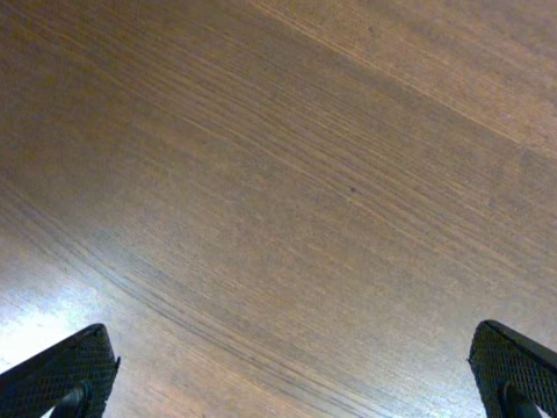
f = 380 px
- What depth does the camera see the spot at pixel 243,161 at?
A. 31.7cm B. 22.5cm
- A.
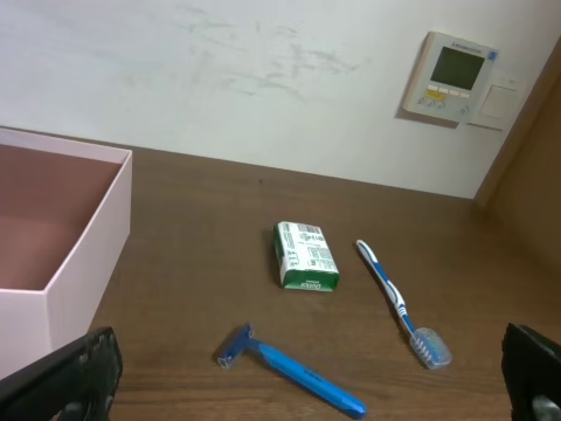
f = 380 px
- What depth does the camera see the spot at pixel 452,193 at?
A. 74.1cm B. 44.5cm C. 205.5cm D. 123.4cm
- A.
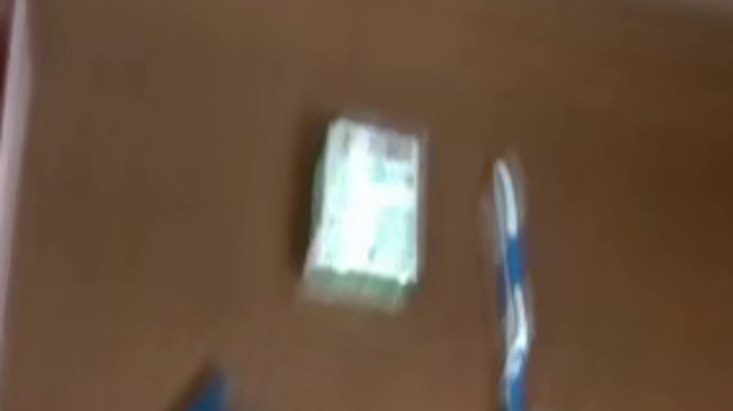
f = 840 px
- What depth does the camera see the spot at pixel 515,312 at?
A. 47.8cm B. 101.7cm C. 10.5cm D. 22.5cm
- A.
